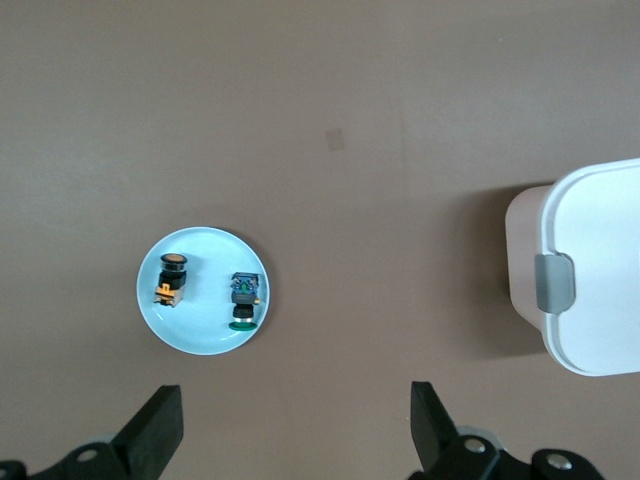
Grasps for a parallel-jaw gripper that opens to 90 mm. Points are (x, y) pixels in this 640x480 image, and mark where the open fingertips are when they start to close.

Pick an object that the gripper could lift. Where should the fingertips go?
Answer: [[152, 272], [197, 285]]

